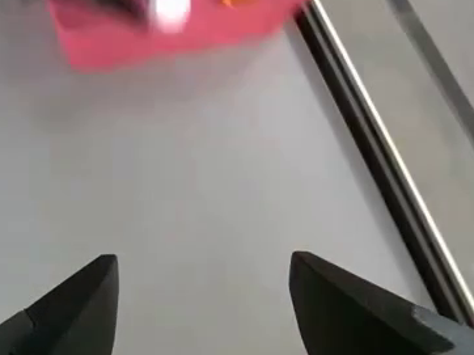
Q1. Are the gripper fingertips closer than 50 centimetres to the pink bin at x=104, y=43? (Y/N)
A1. Y

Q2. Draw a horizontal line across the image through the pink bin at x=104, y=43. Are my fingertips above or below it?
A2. below

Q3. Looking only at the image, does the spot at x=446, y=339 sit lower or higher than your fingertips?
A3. lower

